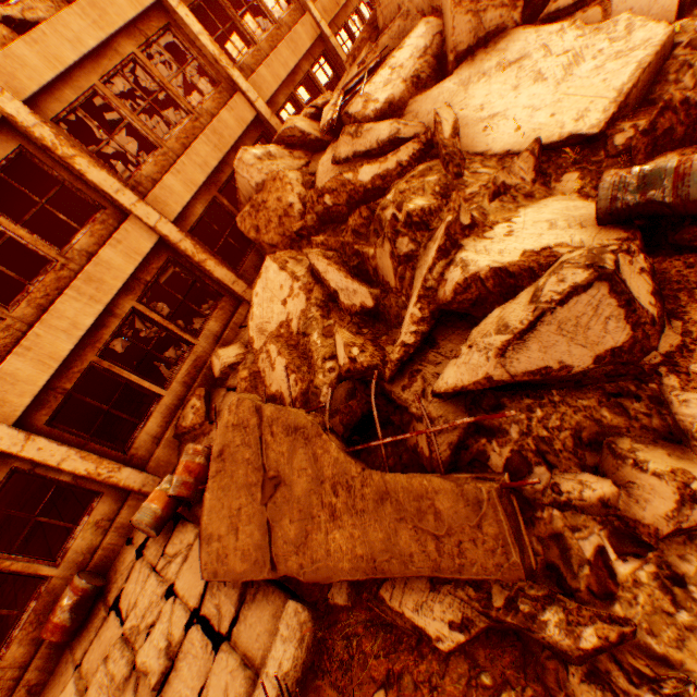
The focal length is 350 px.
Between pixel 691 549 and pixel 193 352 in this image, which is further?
pixel 193 352

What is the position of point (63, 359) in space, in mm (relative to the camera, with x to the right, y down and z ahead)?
(-5360, 215, 6559)

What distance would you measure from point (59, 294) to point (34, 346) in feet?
3.57

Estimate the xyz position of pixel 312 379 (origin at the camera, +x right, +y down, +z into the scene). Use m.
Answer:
(-0.55, 0.47, 5.23)

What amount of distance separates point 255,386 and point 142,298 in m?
3.65

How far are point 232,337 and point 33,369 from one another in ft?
12.7

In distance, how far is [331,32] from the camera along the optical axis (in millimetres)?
12680

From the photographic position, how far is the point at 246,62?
1002 cm

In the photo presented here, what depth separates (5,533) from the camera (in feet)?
39.9

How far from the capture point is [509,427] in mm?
3242

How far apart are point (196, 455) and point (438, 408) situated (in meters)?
4.69

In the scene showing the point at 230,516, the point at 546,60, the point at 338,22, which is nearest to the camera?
the point at 230,516

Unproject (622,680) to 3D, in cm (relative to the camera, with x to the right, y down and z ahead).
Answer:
(191, 232, 244)

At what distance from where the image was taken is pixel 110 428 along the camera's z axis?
1090 cm

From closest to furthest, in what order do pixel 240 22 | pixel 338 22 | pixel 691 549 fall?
pixel 691 549, pixel 240 22, pixel 338 22

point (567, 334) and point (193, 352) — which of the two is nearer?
point (567, 334)

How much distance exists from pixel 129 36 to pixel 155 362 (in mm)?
8639

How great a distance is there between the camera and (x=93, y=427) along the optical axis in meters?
12.4

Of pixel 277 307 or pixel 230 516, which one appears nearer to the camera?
pixel 230 516

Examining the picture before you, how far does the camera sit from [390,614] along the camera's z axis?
123 inches

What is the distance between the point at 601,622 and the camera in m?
2.49

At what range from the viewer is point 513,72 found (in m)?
6.13

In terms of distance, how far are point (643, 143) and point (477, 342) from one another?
3588mm
